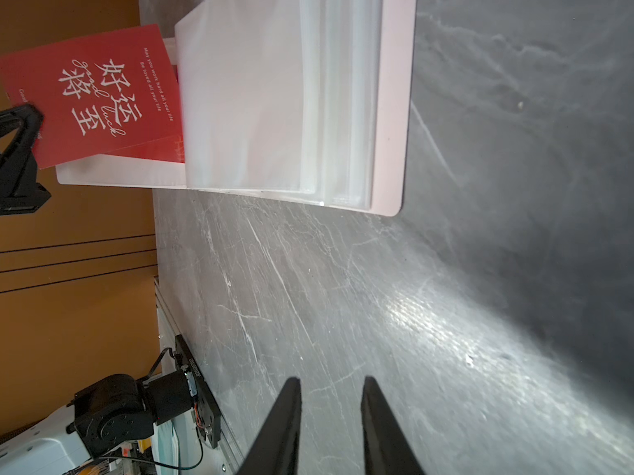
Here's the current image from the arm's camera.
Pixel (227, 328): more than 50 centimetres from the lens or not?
no
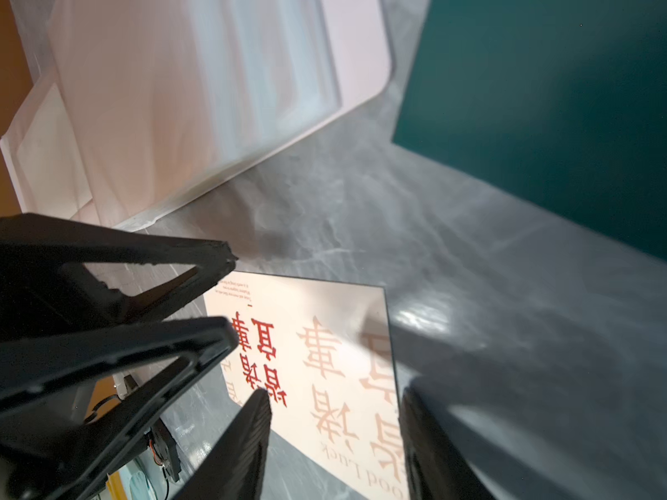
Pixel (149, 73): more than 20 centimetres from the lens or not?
no
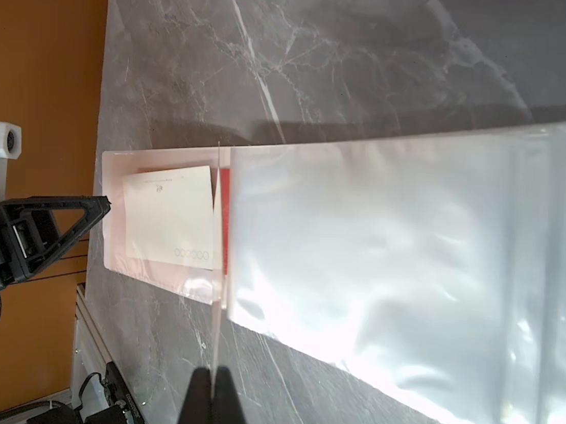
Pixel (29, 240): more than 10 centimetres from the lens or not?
yes
